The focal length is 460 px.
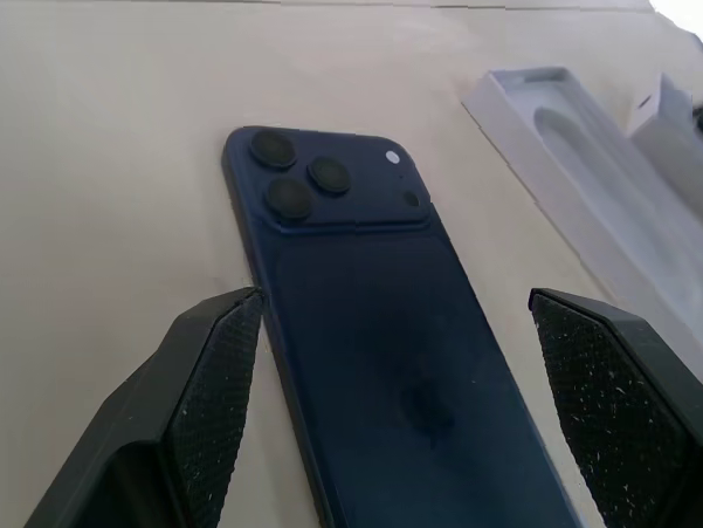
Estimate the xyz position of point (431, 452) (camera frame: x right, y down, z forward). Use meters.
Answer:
(0.021, 0.050, 0.122)

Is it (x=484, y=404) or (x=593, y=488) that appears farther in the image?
(x=484, y=404)

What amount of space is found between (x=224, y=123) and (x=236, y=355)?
10.0cm

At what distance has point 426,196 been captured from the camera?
0.586 ft

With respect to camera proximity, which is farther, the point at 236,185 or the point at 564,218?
the point at 564,218

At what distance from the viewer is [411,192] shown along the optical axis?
175mm

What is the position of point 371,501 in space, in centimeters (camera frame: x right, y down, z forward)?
(0.5, 5.6, 10.7)

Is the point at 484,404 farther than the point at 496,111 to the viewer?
No

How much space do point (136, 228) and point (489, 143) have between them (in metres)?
0.178

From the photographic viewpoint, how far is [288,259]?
0.134 meters

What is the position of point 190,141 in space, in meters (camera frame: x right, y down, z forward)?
(-0.052, -0.039, 0.147)

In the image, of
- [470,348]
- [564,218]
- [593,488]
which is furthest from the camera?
[564,218]

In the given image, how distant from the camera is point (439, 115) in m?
0.228

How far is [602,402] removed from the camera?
7.4 cm

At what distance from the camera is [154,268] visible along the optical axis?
12.1cm

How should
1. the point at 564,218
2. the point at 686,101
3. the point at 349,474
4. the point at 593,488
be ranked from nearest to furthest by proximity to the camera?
the point at 593,488, the point at 349,474, the point at 564,218, the point at 686,101

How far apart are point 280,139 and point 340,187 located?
2.6 cm

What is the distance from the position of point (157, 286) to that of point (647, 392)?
108 millimetres

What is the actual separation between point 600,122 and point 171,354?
29.1cm

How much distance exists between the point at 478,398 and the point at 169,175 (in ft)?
0.379

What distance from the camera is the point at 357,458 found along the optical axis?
11.2 centimetres

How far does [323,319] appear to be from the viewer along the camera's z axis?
12.9 centimetres

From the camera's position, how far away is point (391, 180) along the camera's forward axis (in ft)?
0.566
